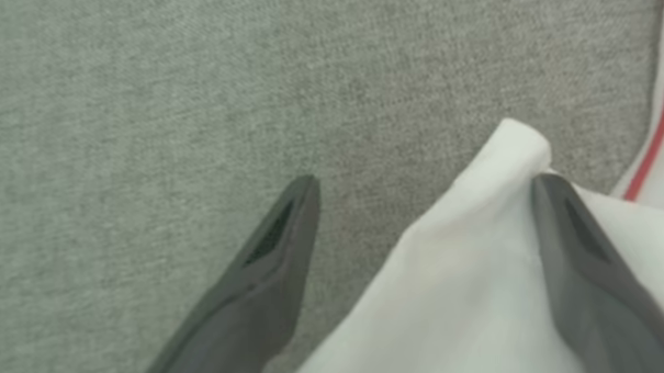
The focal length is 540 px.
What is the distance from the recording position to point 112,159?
13.1 centimetres

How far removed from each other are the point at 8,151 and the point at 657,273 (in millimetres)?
144

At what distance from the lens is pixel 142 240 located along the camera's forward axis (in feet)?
0.409

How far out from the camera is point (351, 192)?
0.114 m

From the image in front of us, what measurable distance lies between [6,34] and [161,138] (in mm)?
55

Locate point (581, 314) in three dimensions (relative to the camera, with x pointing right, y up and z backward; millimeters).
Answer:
(37, -19, -76)

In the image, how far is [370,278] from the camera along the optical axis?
0.360ft

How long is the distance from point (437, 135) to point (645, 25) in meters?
0.051

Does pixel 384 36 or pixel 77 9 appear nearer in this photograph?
pixel 384 36

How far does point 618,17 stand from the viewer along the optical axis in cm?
10.7

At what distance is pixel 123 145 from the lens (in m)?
0.131

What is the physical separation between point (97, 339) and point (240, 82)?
6.4 cm

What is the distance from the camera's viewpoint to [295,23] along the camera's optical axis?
0.413 feet

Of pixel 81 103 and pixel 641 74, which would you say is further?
pixel 81 103

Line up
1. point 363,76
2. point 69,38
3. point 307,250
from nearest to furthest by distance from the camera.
point 307,250 < point 363,76 < point 69,38

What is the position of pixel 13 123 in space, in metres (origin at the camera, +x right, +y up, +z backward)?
(-0.075, 0.015, -0.140)

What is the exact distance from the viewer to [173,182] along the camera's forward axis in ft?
0.411

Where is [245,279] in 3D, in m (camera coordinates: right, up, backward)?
(-0.013, -0.014, -0.084)

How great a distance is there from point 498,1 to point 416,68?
0.024m

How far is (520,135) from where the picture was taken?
104 millimetres

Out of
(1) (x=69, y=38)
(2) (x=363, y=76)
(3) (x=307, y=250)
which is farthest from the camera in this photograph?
(1) (x=69, y=38)

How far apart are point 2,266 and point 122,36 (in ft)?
0.195
